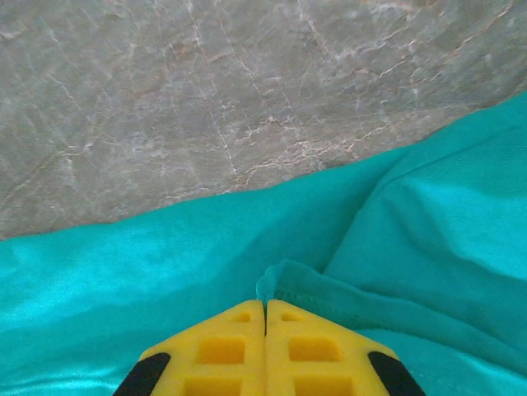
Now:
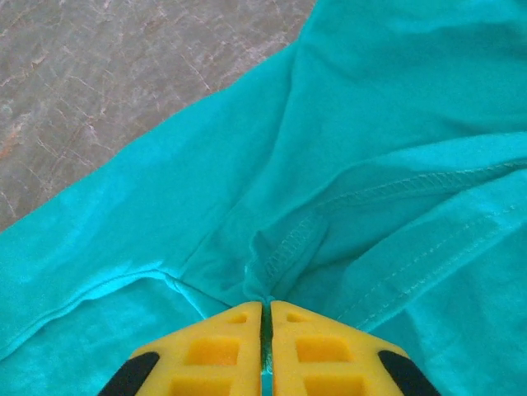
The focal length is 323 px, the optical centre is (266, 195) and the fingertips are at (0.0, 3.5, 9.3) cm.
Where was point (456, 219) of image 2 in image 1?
out of view
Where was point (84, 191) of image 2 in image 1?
[52, 249]
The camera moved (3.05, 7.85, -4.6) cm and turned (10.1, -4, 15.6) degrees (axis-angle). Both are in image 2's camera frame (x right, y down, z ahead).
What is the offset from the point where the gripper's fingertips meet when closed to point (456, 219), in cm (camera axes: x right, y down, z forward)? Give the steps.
Match in image 1: out of view, so can't triangulate
Depth ≈ 13.0 cm
Right of the camera = (x − centre x) × depth / focal length = (456 − 266) × 13.0 / 323 = 7.6 cm
Down from the camera = (y − centre y) × depth / focal length = (219 − 195) × 13.0 / 323 = 1.0 cm
Offset = (right, down, depth) − fingertips = (7.6, 1.0, 13.0) − (0.0, 3.5, 9.3) = (7.6, -2.5, 3.7) cm
Between the fingers? no
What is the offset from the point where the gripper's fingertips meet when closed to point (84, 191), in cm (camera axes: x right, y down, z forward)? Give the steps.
Match in image 1: (52, 249)
Lens distortion: small
Corrected for the turn = (52, 249) rotated by (-10.1, 4, -15.6) degrees = (101, 361)
Shift in y = 361 − 191 = 170 px
Pixels from centre = 361 − 195 = 166 px
Depth = (focal length × move down − pixels from centre × move ahead) / shift = (323 × 7.85 − 166 × (-4.6)) / 170 = (2535.55 − (-763.6)) / 170 = 3299.15 / 170 = 19.4 cm
Right of the camera ≈ -11.1 cm
Down from the camera ≈ -0.2 cm
Offset = (right, down, depth) − fingertips = (-11.1, -0.2, 19.4) − (0.0, 3.5, 9.3) = (-11.1, -3.7, 10.1) cm
Between the fingers? no
